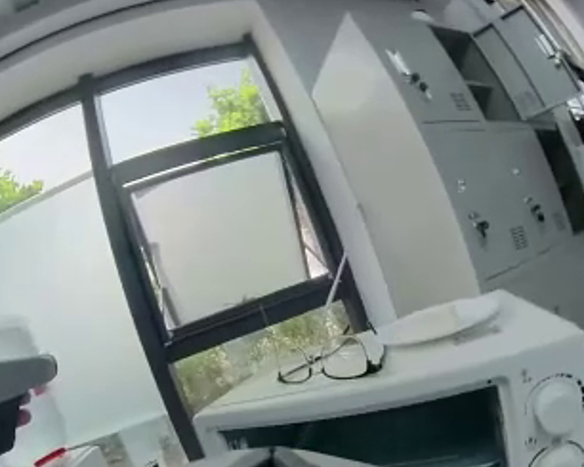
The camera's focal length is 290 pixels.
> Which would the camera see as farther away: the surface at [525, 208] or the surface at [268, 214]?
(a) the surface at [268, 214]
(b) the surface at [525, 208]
a
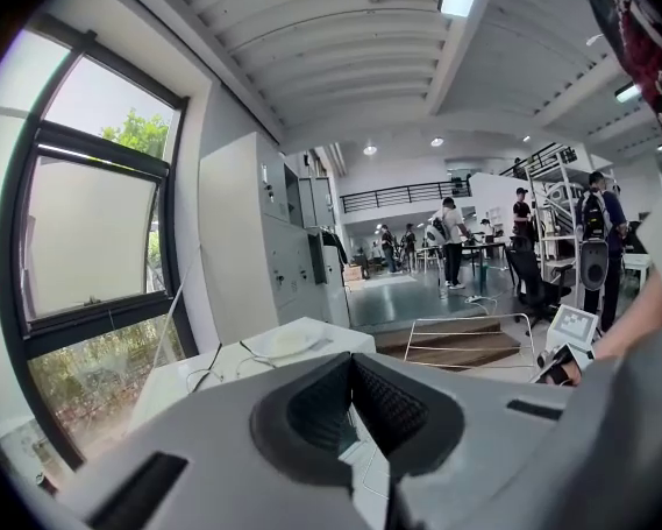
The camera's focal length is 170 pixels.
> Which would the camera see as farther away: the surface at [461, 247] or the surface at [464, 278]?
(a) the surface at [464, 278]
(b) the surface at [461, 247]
a
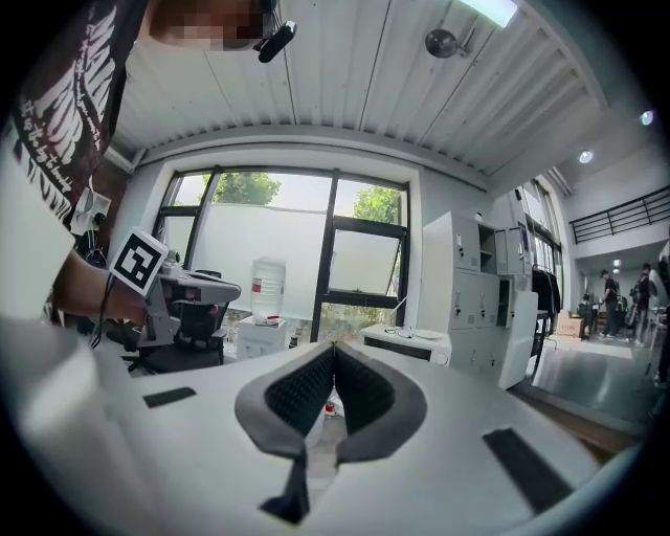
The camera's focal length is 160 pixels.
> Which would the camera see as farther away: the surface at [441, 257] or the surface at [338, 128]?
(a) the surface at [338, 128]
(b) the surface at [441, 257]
a
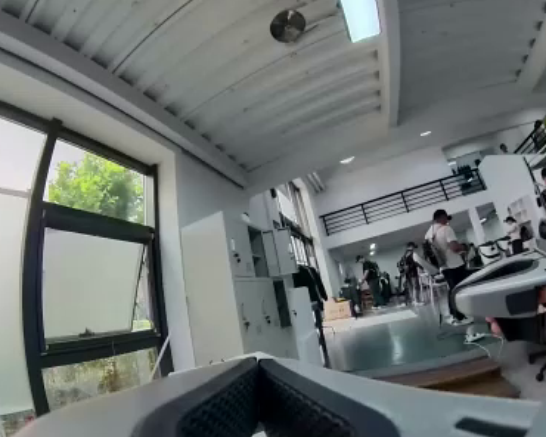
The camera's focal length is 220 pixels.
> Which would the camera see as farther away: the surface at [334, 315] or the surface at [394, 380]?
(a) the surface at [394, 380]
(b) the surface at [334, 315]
b
